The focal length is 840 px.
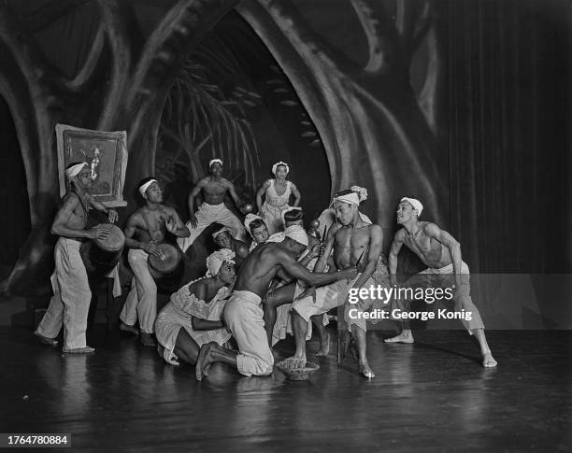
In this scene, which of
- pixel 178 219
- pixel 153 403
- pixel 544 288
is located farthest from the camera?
pixel 544 288

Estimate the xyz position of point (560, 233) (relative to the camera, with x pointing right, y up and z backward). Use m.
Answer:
(3.21, -0.08, -9.85)

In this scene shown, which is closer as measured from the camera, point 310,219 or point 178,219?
point 178,219

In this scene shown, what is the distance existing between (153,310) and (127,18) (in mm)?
3745

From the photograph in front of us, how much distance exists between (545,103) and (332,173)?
2.63 m

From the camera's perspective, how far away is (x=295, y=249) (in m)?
6.50

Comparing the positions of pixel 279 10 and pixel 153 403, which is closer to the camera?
pixel 153 403

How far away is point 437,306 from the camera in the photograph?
9375 mm

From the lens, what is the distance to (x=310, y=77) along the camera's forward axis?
1010cm

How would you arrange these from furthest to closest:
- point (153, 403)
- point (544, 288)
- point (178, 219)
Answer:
1. point (544, 288)
2. point (178, 219)
3. point (153, 403)

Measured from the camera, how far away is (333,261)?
22.6 ft

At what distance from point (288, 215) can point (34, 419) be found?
287cm

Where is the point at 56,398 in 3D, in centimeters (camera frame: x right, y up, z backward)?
(-147, -110, -540)

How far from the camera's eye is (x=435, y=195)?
33.1 feet

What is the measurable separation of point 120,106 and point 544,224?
5.16 meters

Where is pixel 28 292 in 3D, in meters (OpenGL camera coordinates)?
(-2.85, -0.73, -9.30)

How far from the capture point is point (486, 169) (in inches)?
388

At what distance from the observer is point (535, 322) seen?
969 cm

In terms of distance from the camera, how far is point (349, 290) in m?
6.32

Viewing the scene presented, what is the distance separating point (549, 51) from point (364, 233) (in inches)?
184

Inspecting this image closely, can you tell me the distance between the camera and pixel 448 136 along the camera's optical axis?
10094mm

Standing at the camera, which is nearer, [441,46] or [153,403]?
[153,403]

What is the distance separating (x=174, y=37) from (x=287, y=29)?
1345mm
